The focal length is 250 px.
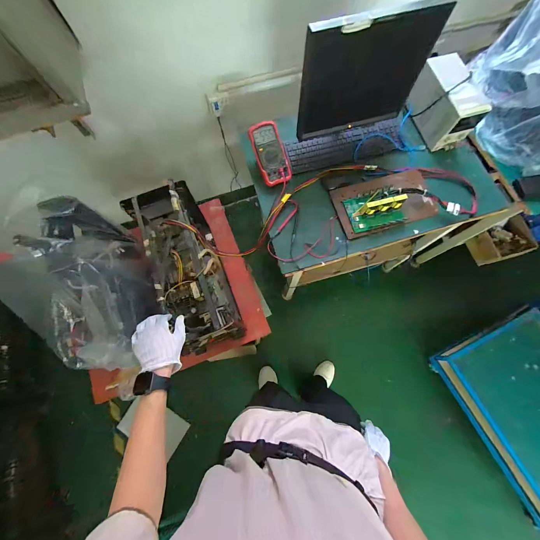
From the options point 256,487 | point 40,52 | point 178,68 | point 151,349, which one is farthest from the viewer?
point 178,68

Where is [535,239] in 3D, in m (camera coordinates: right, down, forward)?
(1.147, -0.130, 1.080)

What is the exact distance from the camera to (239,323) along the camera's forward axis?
910 millimetres

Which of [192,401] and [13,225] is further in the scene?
[192,401]

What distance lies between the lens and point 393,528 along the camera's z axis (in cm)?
42.2

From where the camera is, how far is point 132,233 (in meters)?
0.923

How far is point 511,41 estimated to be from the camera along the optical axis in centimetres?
79.8

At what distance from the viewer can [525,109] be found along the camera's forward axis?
0.791 meters

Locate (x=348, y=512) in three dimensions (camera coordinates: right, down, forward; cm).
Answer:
(10.2, 31.7, 32.6)

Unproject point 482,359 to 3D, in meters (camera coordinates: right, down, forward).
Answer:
(1.116, 0.471, 1.316)

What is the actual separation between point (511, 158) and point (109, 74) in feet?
5.655

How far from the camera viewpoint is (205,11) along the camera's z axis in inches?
46.20

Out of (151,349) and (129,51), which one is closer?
(151,349)

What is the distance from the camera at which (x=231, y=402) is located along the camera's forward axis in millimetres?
1455

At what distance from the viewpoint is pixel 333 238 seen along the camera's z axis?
0.826 m

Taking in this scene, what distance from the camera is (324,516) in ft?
1.013

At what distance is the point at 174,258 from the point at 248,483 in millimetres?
529

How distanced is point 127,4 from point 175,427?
1965 mm

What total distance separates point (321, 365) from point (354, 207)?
36.33 inches

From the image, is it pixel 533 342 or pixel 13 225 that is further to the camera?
pixel 533 342

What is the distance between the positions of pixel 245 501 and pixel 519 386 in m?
1.607

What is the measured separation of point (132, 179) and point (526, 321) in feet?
7.365

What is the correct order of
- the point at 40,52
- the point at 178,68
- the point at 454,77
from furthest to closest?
the point at 178,68, the point at 454,77, the point at 40,52
